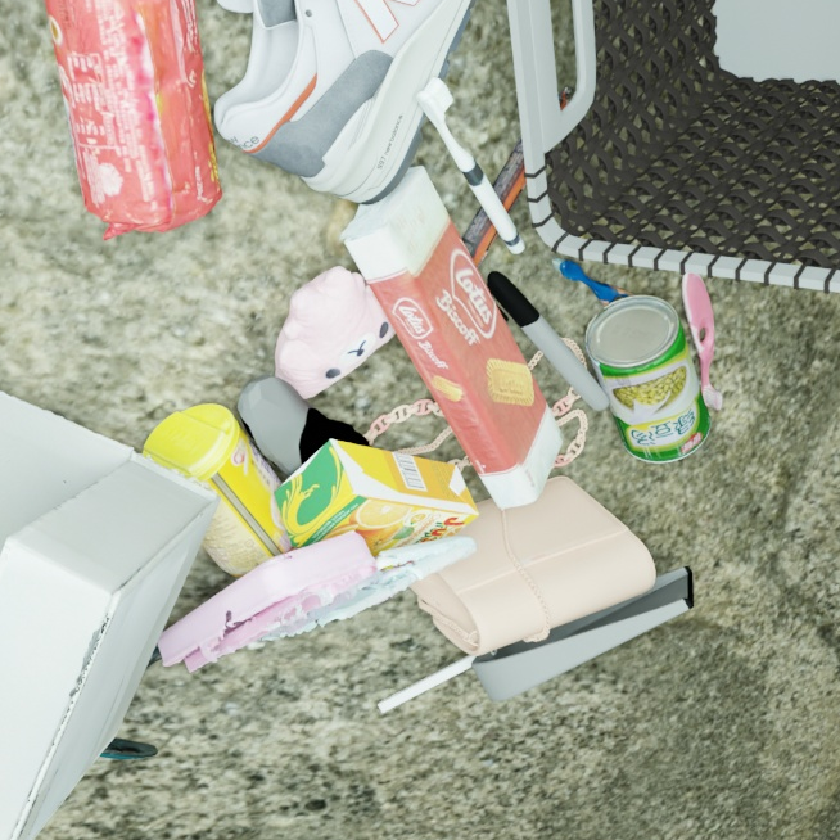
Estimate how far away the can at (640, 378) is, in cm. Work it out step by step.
Edges: (616, 300), (684, 457)
True span ~ 12.6 cm
Span in pixels = sqrt((684 - 616)**2 + (457 - 300)**2) = 171 px
Focal length ~ 1180 px
Depth = focal length * true span / span in pixels = 1180 * 12.6 / 171 = 86.9 cm
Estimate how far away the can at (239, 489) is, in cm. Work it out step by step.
Edges: (175, 411), (270, 558)
True span ~ 11.0 cm
Span in pixels = sqrt((270 - 175)**2 + (558 - 411)**2) = 175 px
Depth = focal length * true span / span in pixels = 1180 * 11.0 / 175 = 74.2 cm
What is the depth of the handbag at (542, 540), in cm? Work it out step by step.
Edges: (418, 399), (496, 650)
True span ~ 18.6 cm
Span in pixels = sqrt((496 - 418)**2 + (650 - 399)**2) = 263 px
Depth = focal length * true span / span in pixels = 1180 * 18.6 / 263 = 83.5 cm
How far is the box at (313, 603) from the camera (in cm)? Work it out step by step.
Edges: (158, 649), (472, 538)
True span ~ 21.4 cm
Span in pixels = sqrt((472 - 158)**2 + (649 - 538)**2) = 333 px
Depth = focal length * true span / span in pixels = 1180 * 21.4 / 333 = 75.8 cm
